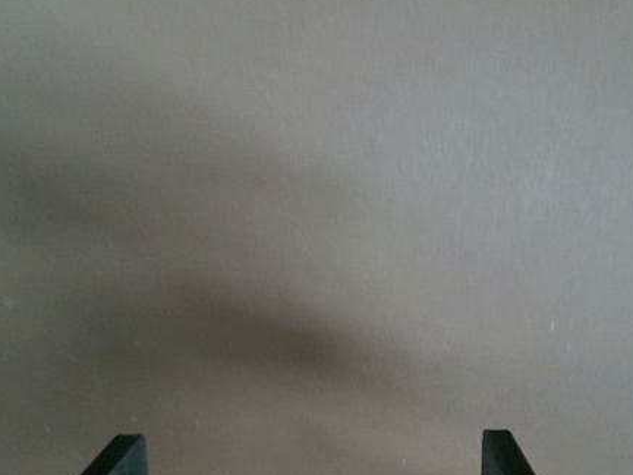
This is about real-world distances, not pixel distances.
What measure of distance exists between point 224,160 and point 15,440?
13.7 cm

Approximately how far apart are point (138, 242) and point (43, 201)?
3.7cm

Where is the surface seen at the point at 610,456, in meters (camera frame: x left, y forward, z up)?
(-0.126, 0.235, -0.094)

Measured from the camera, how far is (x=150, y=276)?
0.714 feet

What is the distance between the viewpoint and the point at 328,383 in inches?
8.93

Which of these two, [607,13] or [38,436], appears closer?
[607,13]

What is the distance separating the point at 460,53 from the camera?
0.673 ft

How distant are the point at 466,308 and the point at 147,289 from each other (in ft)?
0.405

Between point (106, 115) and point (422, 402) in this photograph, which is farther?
point (422, 402)

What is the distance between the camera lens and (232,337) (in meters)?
0.223

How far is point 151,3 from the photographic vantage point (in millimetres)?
201

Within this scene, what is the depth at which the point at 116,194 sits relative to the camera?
0.696 feet

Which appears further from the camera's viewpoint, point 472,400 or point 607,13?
point 472,400

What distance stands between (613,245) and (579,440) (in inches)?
3.32

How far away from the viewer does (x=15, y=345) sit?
22.2 cm

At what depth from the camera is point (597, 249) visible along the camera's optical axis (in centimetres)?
21.9

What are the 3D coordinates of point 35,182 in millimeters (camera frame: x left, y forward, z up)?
(101, 211, 20)

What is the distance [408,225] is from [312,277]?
0.137ft

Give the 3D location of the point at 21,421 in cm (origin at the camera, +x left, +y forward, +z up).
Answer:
(11.4, 22.7, -7.1)

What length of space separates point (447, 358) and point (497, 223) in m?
0.058

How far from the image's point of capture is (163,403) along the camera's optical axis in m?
0.227
